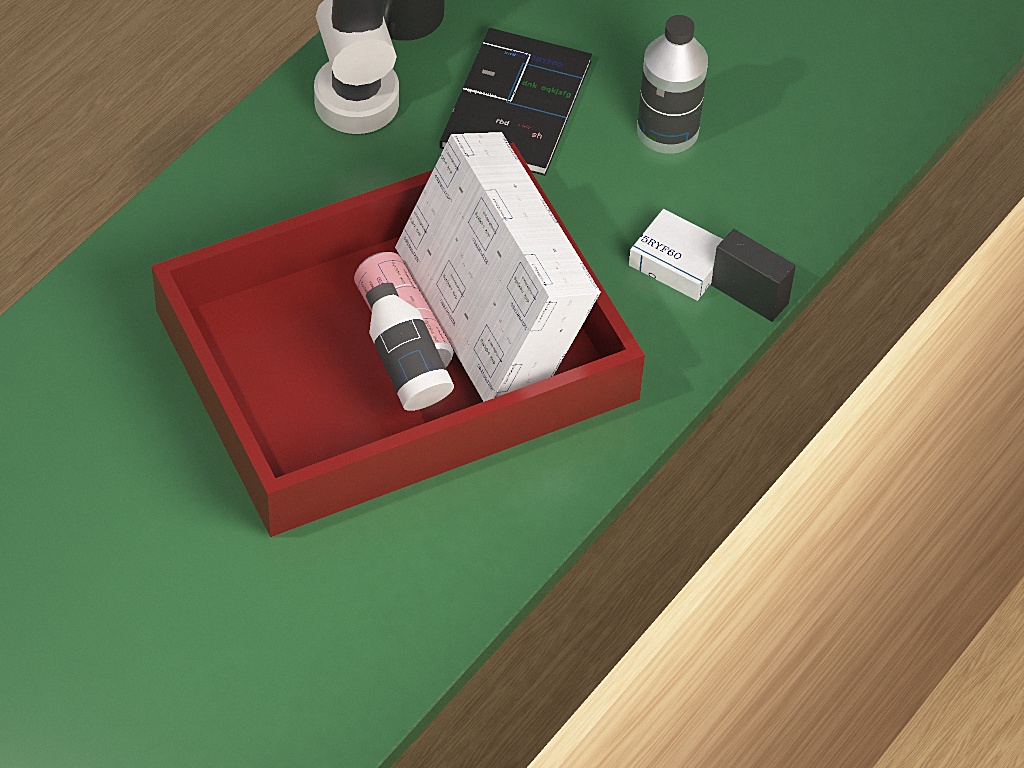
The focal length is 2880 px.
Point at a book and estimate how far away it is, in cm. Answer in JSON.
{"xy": [520, 94], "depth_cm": 310.2}
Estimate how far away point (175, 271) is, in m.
2.871
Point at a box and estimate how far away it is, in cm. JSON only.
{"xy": [676, 254], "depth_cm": 296.0}
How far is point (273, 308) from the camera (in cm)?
293.4
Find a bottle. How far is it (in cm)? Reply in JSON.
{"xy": [672, 88], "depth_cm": 299.4}
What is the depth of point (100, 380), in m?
2.877
